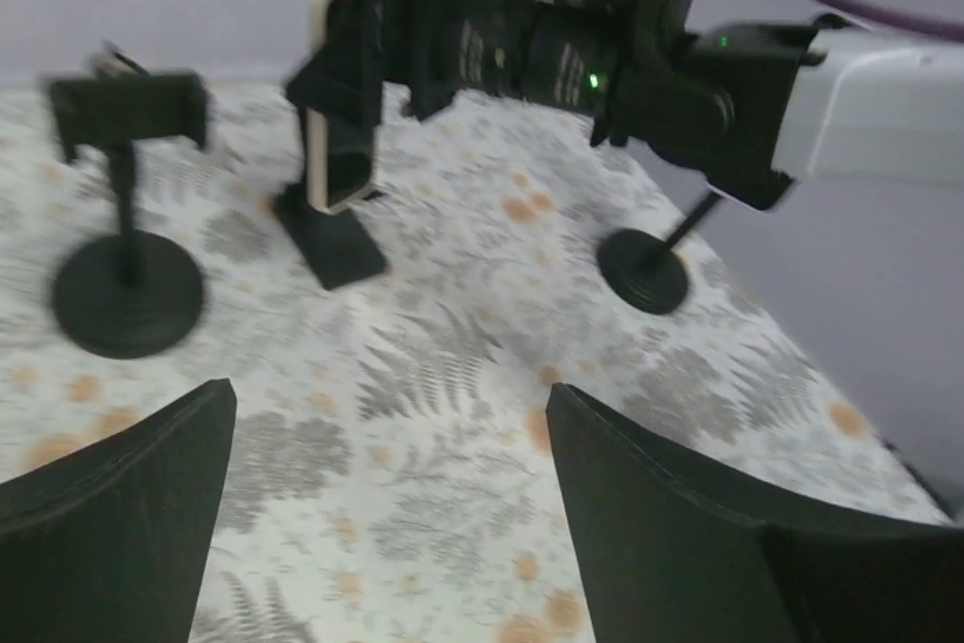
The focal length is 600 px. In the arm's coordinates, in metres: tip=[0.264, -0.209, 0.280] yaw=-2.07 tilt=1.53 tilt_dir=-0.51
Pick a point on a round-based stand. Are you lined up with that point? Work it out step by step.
Round-based stand: pixel (121, 320)
Going straight down, the gripper lands at: (259, 615)
Gap right in the picture ≈ -0.129 m
Gap up in the picture ≈ 0.182 m
Picture right, in the arm's axes = (cos(yaw), sin(yaw)) = (cos(-2.07), sin(-2.07)) = (-0.479, -0.878)
Picture up, in the arm's axes = (-sin(yaw), cos(yaw)) = (0.878, -0.479)
Move = gap right · picture right + gap up · picture up = -0.129 · (-0.479, -0.878) + 0.182 · (0.878, -0.479) = (0.222, 0.026) m
Target = tip + move = (0.264, -0.209) + (0.222, 0.026) = (0.486, -0.183) m
Length of the move = √(0.222² + 0.026²) = 0.224 m
Lined up (within 0.02 m)? 0.224 ≥ 0.02, so no
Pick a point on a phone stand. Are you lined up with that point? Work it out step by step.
Phone stand: pixel (129, 282)
Going straight down, the gripper lands at: (259, 615)
Gap right in the picture ≈ -0.130 m
Gap up in the picture ≈ 0.208 m
Picture right, in the arm's axes = (cos(yaw), sin(yaw)) = (cos(-2.07), sin(-2.07)) = (-0.479, -0.878)
Picture up, in the arm's axes = (-sin(yaw), cos(yaw)) = (0.878, -0.479)
Move = gap right · picture right + gap up · picture up = -0.130 · (-0.479, -0.878) + 0.208 · (0.878, -0.479) = (0.245, 0.015) m
Target = tip + move = (0.264, -0.209) + (0.245, 0.015) = (0.509, -0.194) m
Length of the move = √(0.245² + 0.015²) = 0.245 m
Lined up (within 0.02 m)? 0.245 ≥ 0.02, so no
